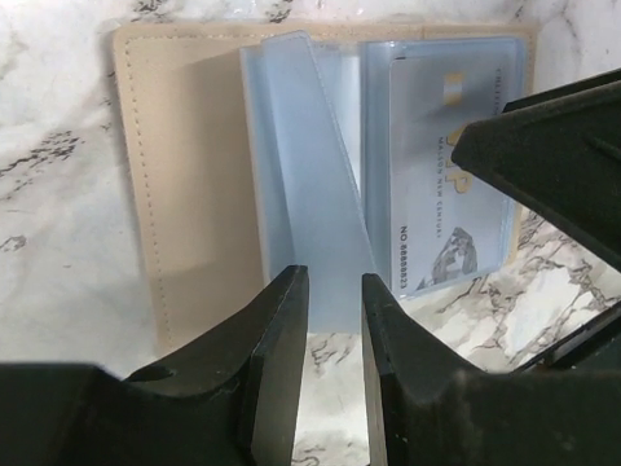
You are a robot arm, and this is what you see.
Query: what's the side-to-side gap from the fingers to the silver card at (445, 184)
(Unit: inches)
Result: right 1.6
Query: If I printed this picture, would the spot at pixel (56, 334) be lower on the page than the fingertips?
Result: yes
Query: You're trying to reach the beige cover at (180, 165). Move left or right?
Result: left
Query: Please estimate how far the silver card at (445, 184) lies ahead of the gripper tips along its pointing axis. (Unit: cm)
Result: 4.9
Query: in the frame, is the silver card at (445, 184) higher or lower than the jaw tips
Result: higher
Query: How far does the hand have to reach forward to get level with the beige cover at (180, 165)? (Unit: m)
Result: 0.027
